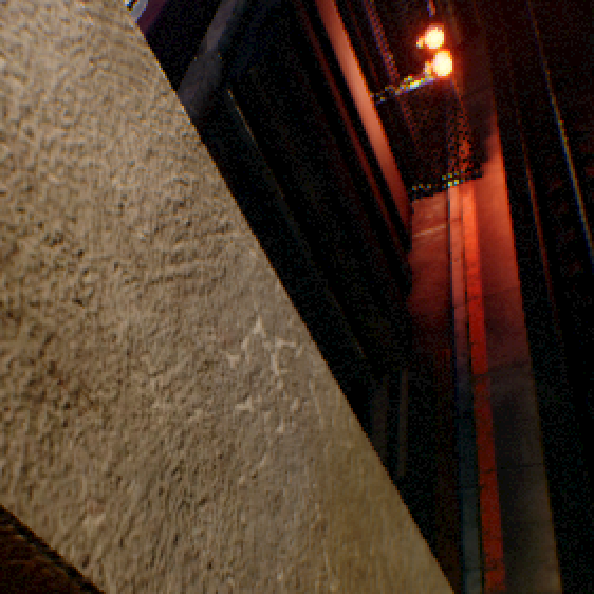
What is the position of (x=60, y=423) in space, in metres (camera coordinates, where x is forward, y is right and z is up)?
(1.30, -0.48, -0.26)

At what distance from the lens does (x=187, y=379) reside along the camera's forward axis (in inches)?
71.7

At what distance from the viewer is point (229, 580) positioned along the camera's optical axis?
1736mm

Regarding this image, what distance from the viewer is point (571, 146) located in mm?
18226

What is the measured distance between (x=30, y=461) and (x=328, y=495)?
157 centimetres

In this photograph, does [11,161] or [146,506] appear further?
[146,506]

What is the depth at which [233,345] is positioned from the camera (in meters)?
2.14

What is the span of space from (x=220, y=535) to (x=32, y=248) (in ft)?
3.00

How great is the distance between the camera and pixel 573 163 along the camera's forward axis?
17676 mm

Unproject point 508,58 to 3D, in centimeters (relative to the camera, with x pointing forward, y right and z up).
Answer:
(2359, 602, 689)

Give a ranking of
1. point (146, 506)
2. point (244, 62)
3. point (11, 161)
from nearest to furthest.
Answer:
point (11, 161), point (146, 506), point (244, 62)

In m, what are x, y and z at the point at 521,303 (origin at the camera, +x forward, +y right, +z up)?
(13.25, 3.86, -0.26)

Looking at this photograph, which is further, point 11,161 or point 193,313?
point 193,313

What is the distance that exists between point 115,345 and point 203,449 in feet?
1.41

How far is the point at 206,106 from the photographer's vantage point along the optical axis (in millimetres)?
9012

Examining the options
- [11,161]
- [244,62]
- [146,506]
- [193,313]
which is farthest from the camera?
[244,62]

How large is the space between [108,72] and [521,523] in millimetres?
9278

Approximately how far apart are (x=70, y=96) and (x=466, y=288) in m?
12.7

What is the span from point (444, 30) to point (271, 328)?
2068 cm

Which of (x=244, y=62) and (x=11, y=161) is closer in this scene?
(x=11, y=161)

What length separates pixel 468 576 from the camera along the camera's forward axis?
9.23 metres

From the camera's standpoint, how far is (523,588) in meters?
8.87

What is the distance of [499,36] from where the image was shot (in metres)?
23.9
